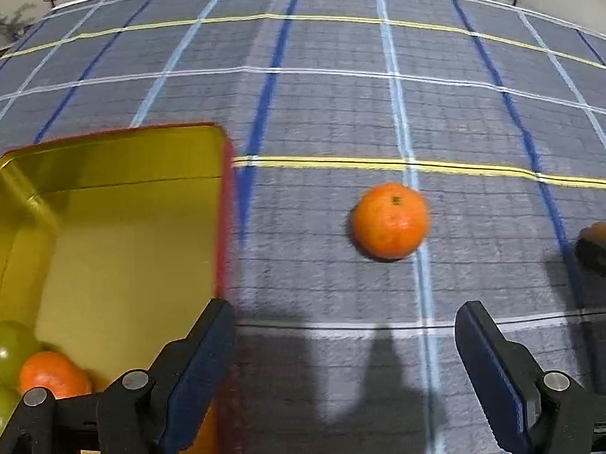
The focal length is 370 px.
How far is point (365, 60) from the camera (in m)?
0.321
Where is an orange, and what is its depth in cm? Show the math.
Pixel: (391, 220)
Edges: (369, 254), (411, 188)
Size in pixels = sqrt((411 - 369)^2 + (254 - 188)^2) = 78 px
Actual size: about 4.1 cm
Distance = focal length * actual size / size in pixels = 370 * 4.1 / 78 = 19.4 cm
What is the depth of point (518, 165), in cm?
25.5
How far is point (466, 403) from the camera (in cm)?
15.9
